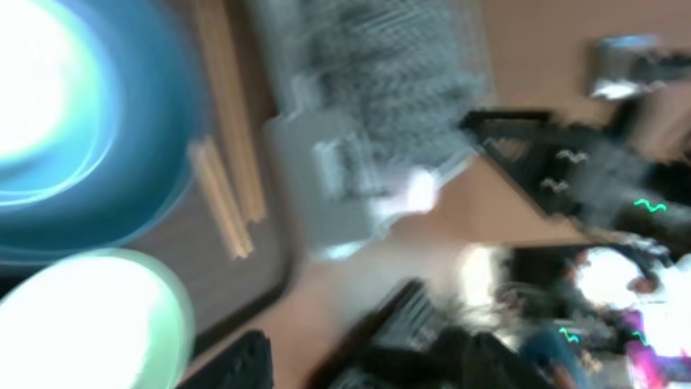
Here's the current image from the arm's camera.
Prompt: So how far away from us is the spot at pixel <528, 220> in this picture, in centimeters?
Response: about 92.6cm

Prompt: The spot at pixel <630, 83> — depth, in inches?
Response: about 10.6in

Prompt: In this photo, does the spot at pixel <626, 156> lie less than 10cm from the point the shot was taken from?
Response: no

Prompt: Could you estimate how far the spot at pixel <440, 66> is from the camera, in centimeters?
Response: about 75.4cm

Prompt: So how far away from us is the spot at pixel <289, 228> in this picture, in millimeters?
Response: about 467mm

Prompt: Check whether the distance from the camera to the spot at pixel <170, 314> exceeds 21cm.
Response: yes

